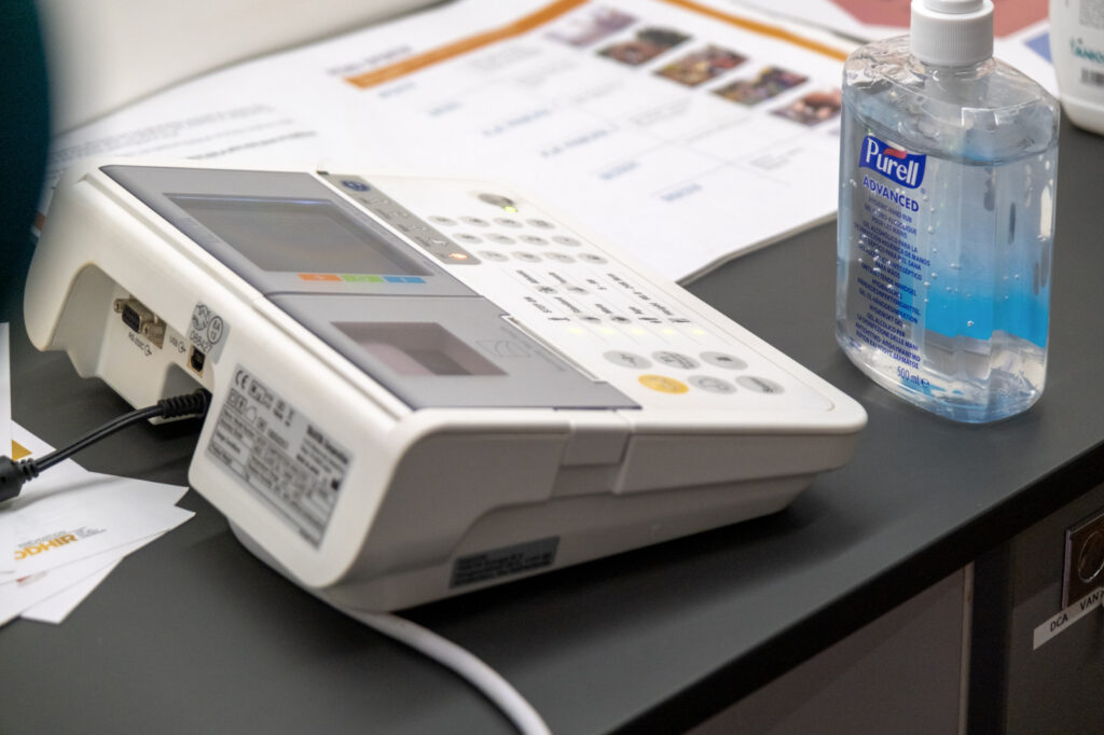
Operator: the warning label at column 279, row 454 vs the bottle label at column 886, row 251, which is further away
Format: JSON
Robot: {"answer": "bottle label"}
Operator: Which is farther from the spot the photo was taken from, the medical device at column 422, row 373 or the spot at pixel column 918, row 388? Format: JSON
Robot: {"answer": "spot at pixel column 918, row 388"}
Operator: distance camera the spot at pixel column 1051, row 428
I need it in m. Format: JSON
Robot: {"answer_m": 0.830}
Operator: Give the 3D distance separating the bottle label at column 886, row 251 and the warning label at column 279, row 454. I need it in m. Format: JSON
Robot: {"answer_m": 0.288}
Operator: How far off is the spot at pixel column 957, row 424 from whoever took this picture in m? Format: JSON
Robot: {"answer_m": 0.837}
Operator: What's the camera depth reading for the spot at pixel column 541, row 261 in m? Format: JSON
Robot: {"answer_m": 0.839}
